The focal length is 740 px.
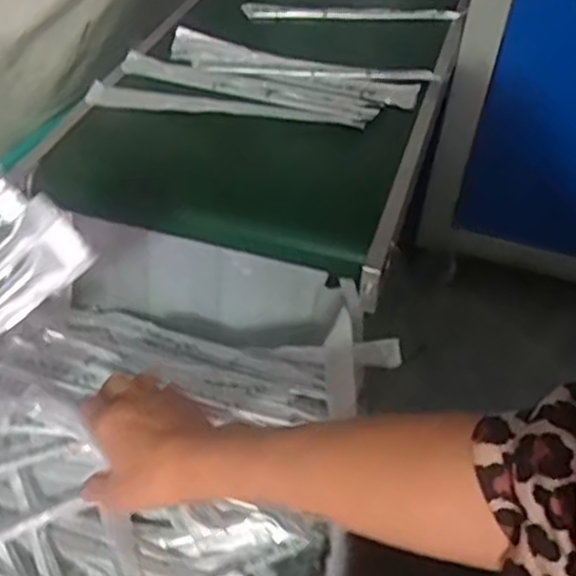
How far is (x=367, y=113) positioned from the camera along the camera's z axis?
2.475 feet

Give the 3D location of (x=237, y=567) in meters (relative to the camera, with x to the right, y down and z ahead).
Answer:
(-0.040, 0.223, 0.603)

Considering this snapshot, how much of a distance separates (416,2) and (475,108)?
0.536 ft

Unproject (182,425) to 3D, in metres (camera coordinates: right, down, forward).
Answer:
(-0.070, 0.092, 0.501)

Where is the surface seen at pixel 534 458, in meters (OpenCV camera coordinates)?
(0.109, 0.075, 0.329)

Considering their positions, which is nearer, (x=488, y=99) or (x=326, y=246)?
(x=326, y=246)

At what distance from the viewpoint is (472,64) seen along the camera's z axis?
0.963m

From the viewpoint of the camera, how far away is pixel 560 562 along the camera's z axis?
1.045 feet

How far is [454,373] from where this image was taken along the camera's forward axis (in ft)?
3.387

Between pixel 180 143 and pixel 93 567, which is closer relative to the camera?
pixel 93 567

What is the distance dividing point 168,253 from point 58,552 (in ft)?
0.987

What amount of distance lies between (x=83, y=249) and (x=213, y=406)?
0.295 m

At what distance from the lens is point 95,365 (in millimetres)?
684

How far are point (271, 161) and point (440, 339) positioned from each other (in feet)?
1.363

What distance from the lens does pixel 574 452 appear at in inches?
12.71

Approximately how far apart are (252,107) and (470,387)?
51.7 centimetres

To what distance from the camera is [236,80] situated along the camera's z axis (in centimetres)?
78.7

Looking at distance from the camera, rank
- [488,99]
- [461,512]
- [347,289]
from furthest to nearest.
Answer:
[488,99], [347,289], [461,512]

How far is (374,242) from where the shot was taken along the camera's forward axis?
0.636 meters

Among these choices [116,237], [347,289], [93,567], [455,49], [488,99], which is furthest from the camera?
[488,99]

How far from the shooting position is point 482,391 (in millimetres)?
1032

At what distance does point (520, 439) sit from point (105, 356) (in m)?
0.446

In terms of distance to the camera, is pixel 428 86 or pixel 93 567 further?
pixel 428 86
